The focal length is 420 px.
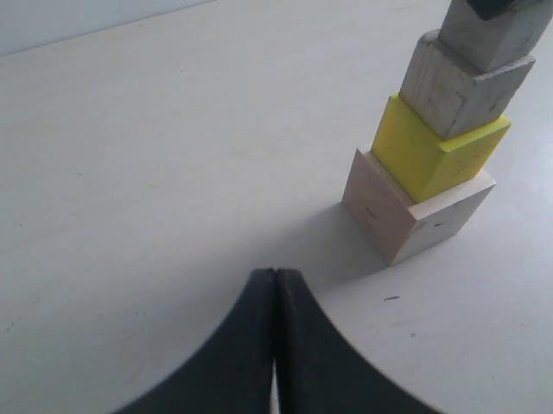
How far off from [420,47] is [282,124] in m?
0.23

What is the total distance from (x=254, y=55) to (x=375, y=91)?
0.16 m

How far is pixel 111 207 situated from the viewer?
406 mm

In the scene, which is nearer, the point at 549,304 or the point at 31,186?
the point at 549,304

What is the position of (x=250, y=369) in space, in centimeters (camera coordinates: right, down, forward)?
(-0.4, 3.0, 7.0)

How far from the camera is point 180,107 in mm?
488

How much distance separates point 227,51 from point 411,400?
0.54 m

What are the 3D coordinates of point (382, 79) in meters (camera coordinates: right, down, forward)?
(0.133, -0.134, 0.527)

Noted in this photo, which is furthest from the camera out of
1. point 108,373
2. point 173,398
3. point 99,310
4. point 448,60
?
point 99,310

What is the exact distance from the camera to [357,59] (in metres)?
0.55

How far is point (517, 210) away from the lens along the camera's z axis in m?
0.42

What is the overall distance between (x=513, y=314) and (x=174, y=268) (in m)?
0.29

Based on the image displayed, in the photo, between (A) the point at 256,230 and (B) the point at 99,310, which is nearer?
(B) the point at 99,310

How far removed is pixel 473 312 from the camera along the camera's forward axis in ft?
1.18

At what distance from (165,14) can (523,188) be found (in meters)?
0.49

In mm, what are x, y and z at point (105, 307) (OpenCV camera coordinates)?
(-138, 98, 350)

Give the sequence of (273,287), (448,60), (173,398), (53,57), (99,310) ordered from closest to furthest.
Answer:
(173,398) → (273,287) → (448,60) → (99,310) → (53,57)

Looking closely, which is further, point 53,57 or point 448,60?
point 53,57

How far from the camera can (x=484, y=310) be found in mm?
360

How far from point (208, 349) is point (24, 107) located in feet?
1.63

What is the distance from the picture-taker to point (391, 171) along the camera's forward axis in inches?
13.19

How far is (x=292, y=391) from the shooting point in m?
0.07

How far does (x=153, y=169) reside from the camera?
1.424 ft
